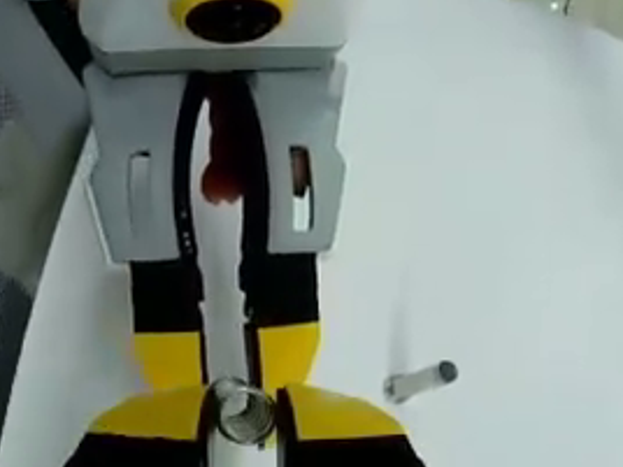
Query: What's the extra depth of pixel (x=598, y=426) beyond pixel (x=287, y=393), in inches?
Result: Roughly 6.7 in
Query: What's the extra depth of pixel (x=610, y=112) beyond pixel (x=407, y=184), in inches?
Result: Roughly 4.4 in
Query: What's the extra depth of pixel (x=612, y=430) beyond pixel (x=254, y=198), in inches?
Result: Roughly 5.1 in
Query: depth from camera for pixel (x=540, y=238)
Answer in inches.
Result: Roughly 13.5 in
